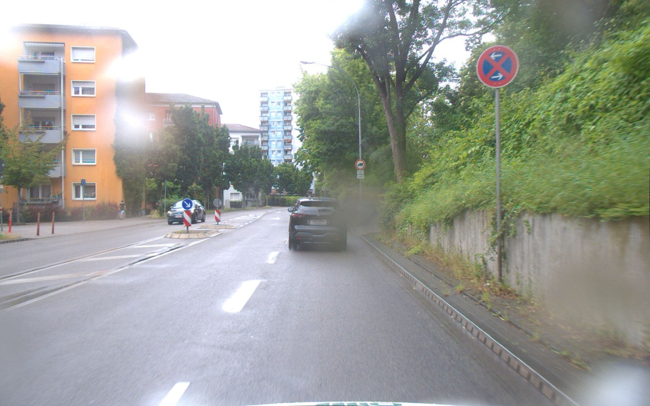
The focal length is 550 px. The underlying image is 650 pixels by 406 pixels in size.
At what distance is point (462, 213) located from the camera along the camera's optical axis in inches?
417

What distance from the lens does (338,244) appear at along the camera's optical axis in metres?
16.3

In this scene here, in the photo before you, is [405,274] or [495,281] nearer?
[495,281]

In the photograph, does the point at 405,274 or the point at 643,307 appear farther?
the point at 405,274

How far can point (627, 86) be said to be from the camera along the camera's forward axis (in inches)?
271

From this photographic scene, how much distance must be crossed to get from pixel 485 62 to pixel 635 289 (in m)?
4.15

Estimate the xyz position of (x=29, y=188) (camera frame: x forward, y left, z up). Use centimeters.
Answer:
(3815, 2096, 75)

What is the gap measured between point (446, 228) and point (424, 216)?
229cm

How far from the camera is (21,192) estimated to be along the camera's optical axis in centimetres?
3800

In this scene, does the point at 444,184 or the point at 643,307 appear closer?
the point at 643,307

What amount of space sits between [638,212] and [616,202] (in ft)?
1.68

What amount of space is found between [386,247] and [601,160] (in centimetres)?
1143

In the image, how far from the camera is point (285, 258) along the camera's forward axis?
14054 millimetres

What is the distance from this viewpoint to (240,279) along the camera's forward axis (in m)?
10.4

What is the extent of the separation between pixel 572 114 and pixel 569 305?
294 cm

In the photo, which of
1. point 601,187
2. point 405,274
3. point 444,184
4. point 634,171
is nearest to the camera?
point 634,171

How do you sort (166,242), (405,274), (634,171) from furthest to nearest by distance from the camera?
(166,242) > (405,274) > (634,171)

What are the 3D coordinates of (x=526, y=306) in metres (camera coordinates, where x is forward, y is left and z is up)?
(6.79, -2.43, -1.26)

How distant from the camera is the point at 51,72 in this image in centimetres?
4458

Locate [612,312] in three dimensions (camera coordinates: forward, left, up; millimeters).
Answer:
(5313, -2745, -1046)

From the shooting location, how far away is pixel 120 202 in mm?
46894

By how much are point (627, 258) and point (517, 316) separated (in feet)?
5.50

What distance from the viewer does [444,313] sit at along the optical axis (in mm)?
7450
